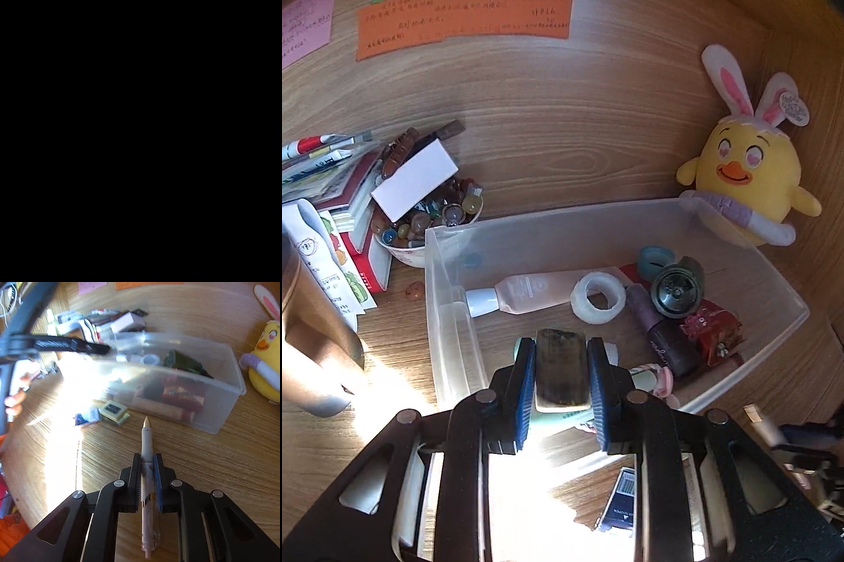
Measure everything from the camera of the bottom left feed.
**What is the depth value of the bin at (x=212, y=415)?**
approximately 12.8 cm

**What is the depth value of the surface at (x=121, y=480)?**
approximately 8.0 cm

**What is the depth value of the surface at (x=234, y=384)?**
approximately 12.0 cm

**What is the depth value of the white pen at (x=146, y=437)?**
approximately 14.1 cm

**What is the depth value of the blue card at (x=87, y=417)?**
approximately 18.1 cm

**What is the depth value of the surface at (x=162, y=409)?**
approximately 16.0 cm

